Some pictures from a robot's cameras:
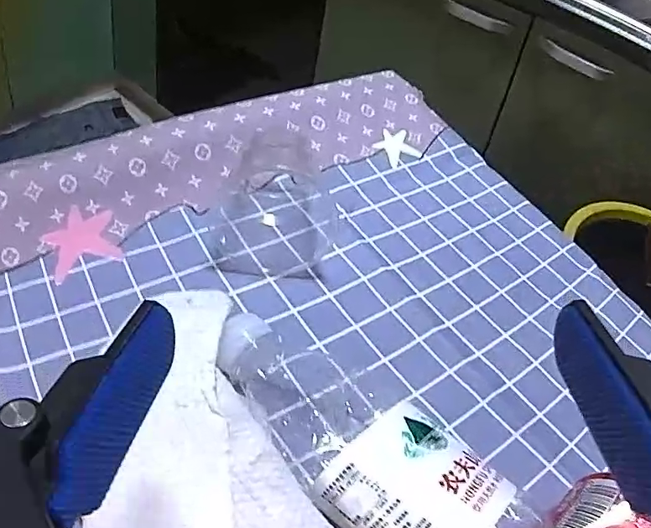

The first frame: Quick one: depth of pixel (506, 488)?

~19.2 centimetres.

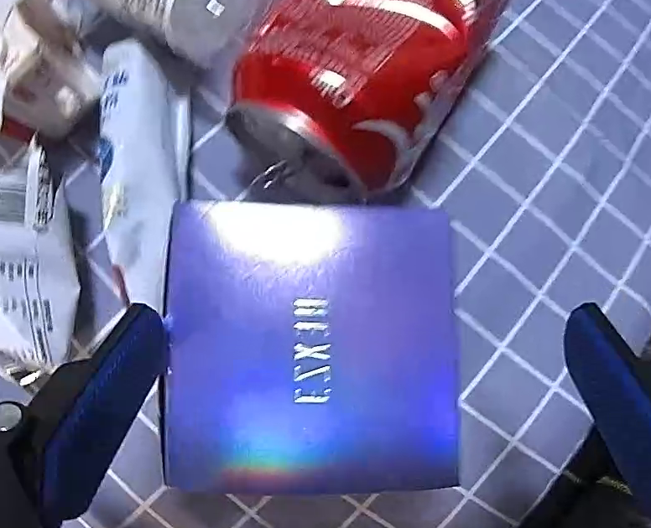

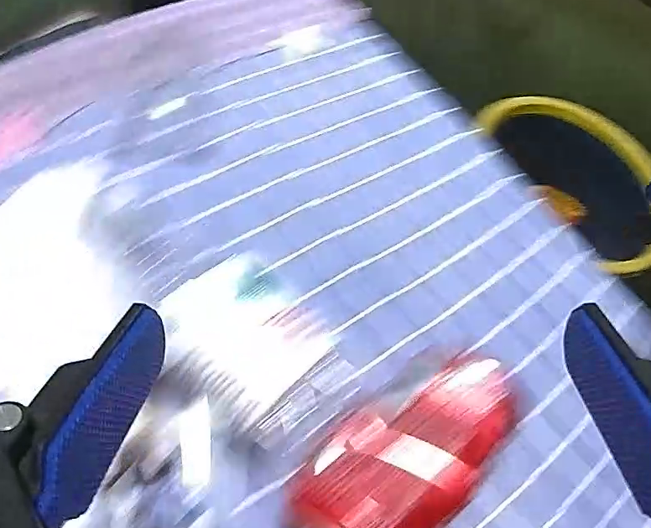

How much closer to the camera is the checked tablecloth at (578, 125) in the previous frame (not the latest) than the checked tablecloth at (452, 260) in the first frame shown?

15.5 centimetres.

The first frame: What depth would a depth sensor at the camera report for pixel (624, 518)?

~17.7 centimetres.

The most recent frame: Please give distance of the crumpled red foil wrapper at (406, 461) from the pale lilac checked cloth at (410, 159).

~23.5 centimetres.

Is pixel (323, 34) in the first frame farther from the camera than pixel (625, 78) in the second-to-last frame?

Yes.

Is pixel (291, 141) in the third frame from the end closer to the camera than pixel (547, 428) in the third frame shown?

No.

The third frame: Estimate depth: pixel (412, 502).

~18.7 centimetres.

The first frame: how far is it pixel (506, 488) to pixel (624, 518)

~5.8 centimetres.

